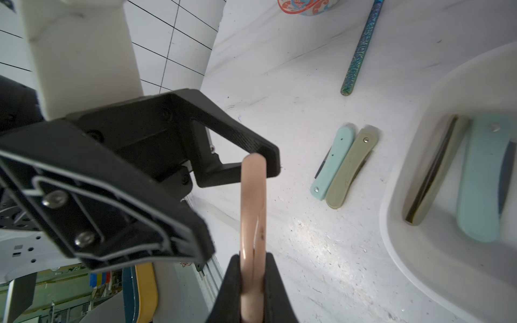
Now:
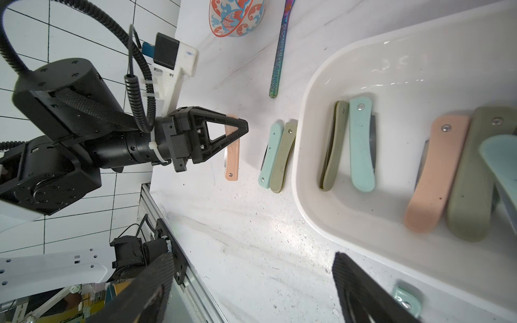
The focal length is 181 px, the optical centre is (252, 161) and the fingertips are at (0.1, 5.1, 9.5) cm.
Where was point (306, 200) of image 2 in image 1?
[395, 237]
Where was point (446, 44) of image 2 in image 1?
out of view
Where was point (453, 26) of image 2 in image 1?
out of view
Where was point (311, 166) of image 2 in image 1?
[402, 193]
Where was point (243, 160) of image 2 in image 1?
[291, 160]
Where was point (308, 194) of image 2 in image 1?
[394, 227]
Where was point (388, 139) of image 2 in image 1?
out of view
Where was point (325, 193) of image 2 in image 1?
[411, 228]
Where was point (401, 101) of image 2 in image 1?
out of view
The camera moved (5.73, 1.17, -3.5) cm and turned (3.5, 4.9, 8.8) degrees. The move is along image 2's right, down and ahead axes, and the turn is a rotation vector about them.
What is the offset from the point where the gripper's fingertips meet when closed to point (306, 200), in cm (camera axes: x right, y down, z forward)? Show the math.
Same point in image 1: (395, 237)
Lens distortion: small
With the camera's turn undone = (395, 237) rotated by (-3.5, -4.9, -8.8) degrees = (384, 224)
Parallax in x = 384 - 306 = 78 px
Pixels from centre = 384 - 252 = 132 px
Depth = (focal length * move right - pixels from centre * move ahead) / parallax = (181 * 5.73 - 132 * (-3.5)) / 78 = (1037.13 - (-462)) / 78 = 1499.13 / 78 = 19.2 cm
Right of the camera: about 5.8 cm
Down from the camera: about 3.9 cm
Offset = (right, down, depth) - fingertips = (5.8, 3.9, 19.2) - (0.1, 5.1, 9.5) = (5.7, -1.2, 9.7) cm
If I closed now, would that point be between the fingertips? no
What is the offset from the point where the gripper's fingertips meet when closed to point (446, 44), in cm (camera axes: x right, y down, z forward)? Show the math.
Same point in image 1: out of view, so can't triangulate
Depth by eye: about 13.3 cm
Right of the camera: about 14.3 cm
Down from the camera: about -8.0 cm
Offset = (right, down, depth) - fingertips = (14.3, -8.0, 13.3) - (0.1, 5.1, 9.5) = (14.2, -13.1, 3.8) cm
If I closed now, would that point be between the fingertips? no
